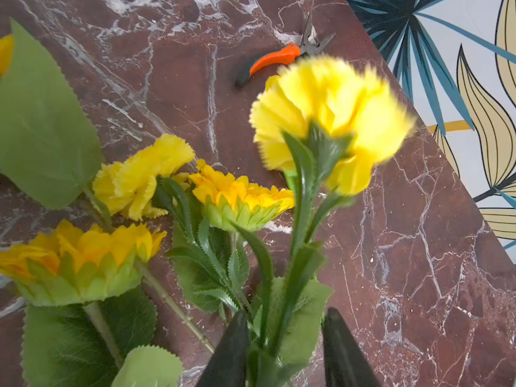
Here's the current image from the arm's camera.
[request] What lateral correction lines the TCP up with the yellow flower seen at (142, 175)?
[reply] 9.4 centimetres left.
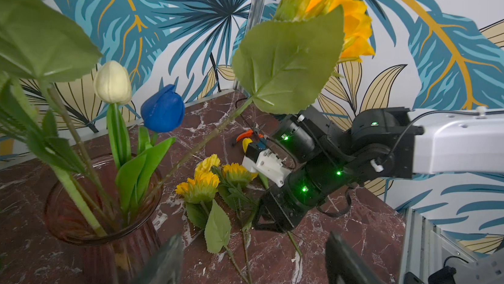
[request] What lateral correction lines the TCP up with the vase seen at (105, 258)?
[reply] 17.1 centimetres left.
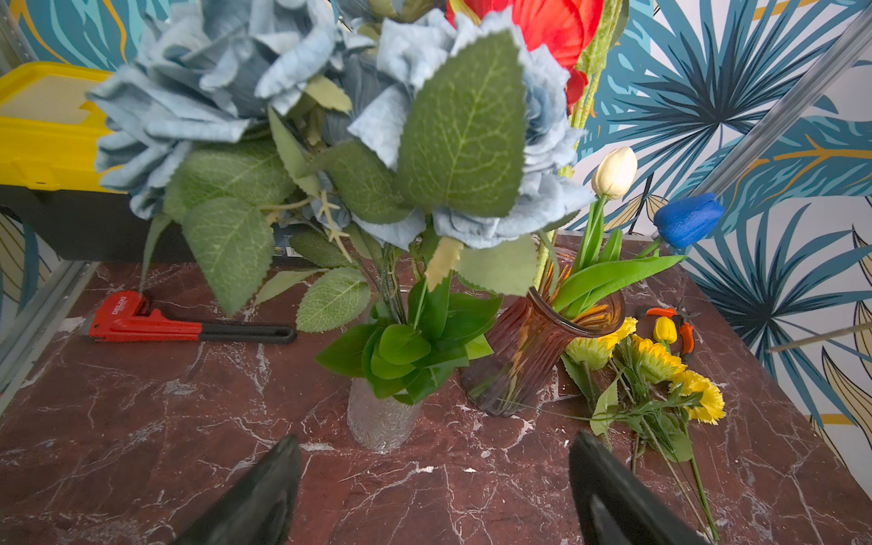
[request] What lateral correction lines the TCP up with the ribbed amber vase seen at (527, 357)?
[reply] 9.8 centimetres right.
